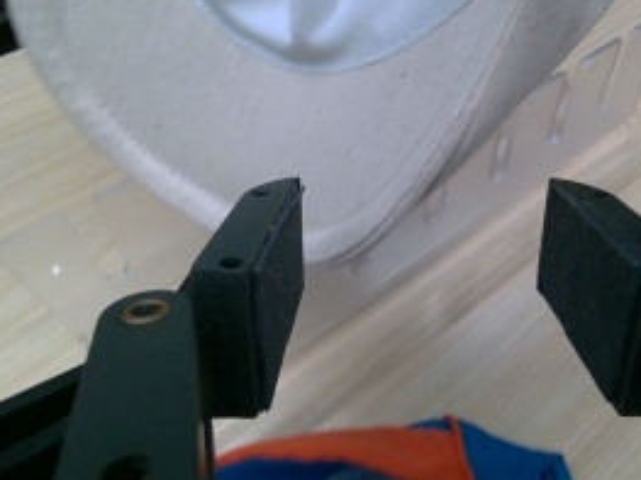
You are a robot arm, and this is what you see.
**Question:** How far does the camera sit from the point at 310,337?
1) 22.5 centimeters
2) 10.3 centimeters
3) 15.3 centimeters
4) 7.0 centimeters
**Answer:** 1

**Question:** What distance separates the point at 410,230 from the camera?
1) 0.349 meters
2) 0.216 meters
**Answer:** 2

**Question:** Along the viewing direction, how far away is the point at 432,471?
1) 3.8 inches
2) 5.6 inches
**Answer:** 2

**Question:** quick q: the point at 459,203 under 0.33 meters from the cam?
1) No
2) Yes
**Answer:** 2

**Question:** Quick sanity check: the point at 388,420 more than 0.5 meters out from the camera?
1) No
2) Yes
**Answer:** 1

